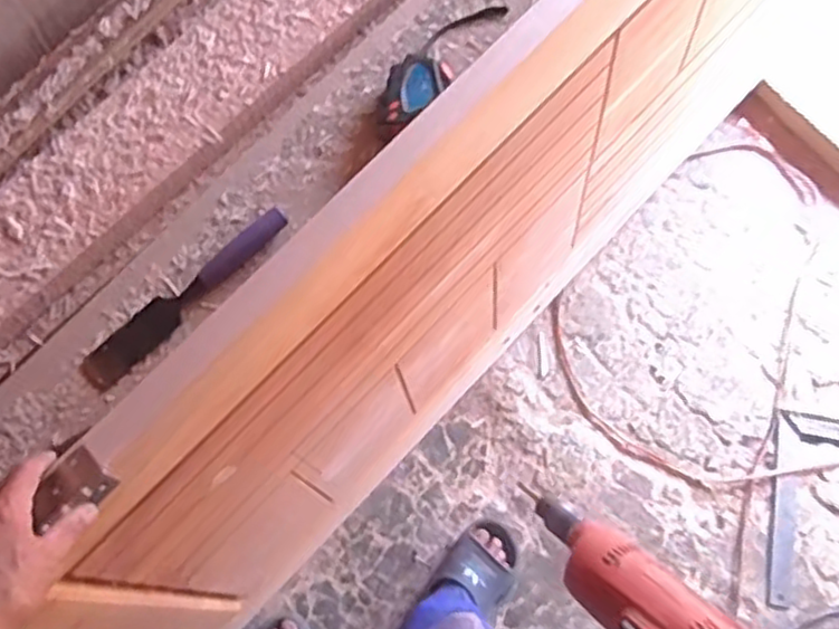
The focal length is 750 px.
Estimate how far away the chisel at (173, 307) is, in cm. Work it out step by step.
Opposite edges: (87, 383), (283, 211)
True span ≈ 26.0 cm
Span in the image = √((283 - 87)² + (383 - 211)²) = 261 px
Depth = focal length · true span / span in the image = 750 · 26.0 / 261 = 74.7 cm
